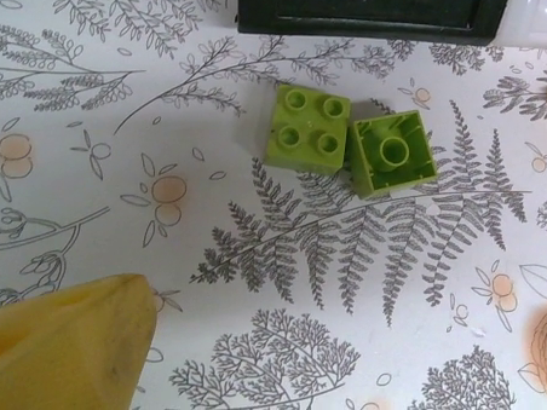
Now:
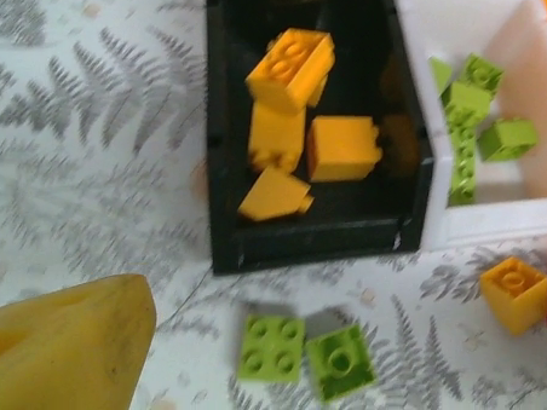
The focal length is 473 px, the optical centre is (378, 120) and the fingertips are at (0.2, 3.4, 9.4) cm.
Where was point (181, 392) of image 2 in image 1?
[193, 169]
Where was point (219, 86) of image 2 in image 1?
out of view
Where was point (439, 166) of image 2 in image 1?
out of view
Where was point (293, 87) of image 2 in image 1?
out of view
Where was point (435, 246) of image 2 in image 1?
[513, 38]
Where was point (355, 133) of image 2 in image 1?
out of view
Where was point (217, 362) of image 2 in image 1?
[239, 141]
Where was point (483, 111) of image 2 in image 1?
out of view
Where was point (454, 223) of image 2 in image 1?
[541, 11]
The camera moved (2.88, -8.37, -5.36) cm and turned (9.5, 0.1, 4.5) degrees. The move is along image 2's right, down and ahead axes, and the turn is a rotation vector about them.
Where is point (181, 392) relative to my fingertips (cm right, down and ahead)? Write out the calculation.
Same point in image 1: (193, 169)
Lens distortion: small
With the camera's turn undone = (193, 169) rotated by (-9.5, -0.1, -4.5) degrees = (193, 266)
Disparity in y = 266 − 392 = -126 px
Pixels from centre = 266 − 120 = 146 px
Depth = (focal length × move down − pixels from centre × move ahead) ÷ disparity = (473 × (-8.37) − 146 × (-5.36)) ÷ (-126) = (-3959.01 − (-782.56)) ÷ (-126) = -3176.45 ÷ (-126) = 25.2 cm
Right of the camera ≈ -10.6 cm
Down from the camera ≈ 14.7 cm
From the fingertips = (right, down, depth) − fingertips = (-10.6, 14.7, 25.2) − (0.2, 3.4, 9.4) = (-10.8, 11.3, 15.8) cm
Between the fingers? no
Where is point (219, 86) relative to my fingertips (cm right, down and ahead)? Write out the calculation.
Same point in image 1: out of view, so can't triangulate
Depth by eye ≈ 24.5 cm
Right of the camera = (x − centre x) × depth ÷ focal length = (219 − 378) × 24.5 ÷ 473 = -8.2 cm
Down from the camera = (y − centre y) × depth ÷ focal length = (86 − 120) × 24.5 ÷ 473 = -1.8 cm
From the fingertips = (right, down, depth) − fingertips = (-8.2, -1.8, 24.5) − (0.2, 3.4, 9.4) = (-8.4, -5.2, 15.1) cm
Between the fingers? no
